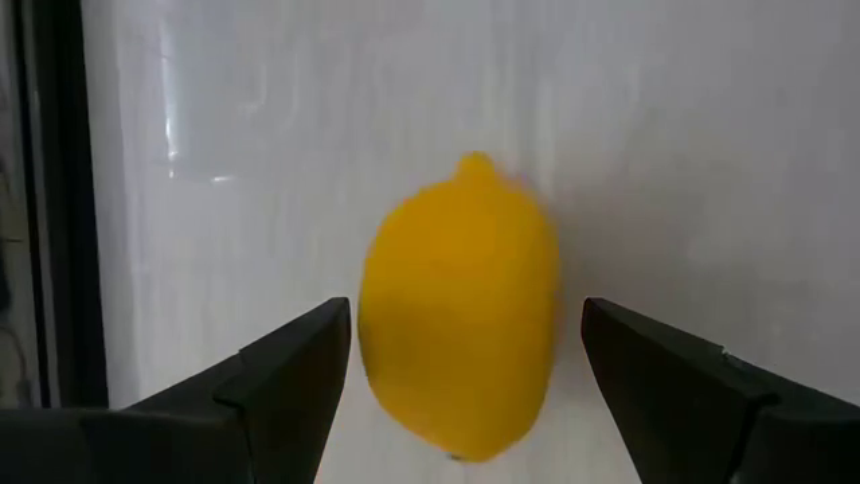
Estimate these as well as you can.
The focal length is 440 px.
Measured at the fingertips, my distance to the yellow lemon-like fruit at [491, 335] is 12 mm.
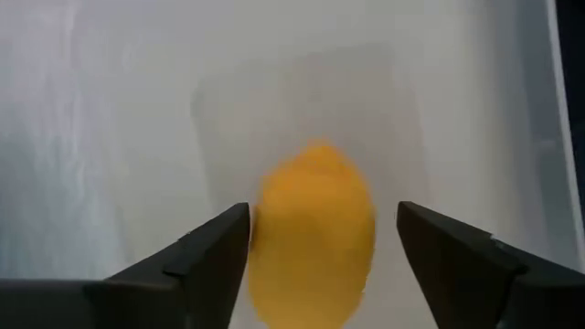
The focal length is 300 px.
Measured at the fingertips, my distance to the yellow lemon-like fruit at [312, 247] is 13 mm.
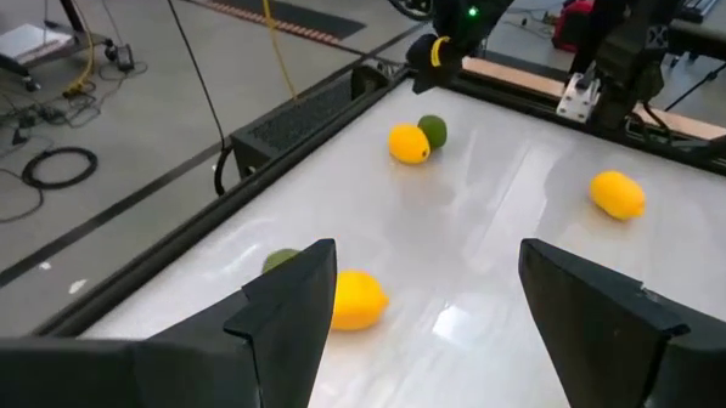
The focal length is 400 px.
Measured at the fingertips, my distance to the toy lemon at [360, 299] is 252 mm.
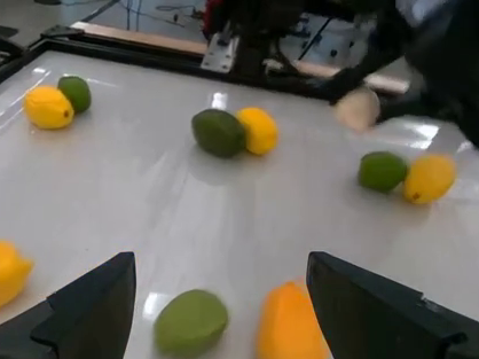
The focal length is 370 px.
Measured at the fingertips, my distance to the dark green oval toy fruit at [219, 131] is 353 mm.
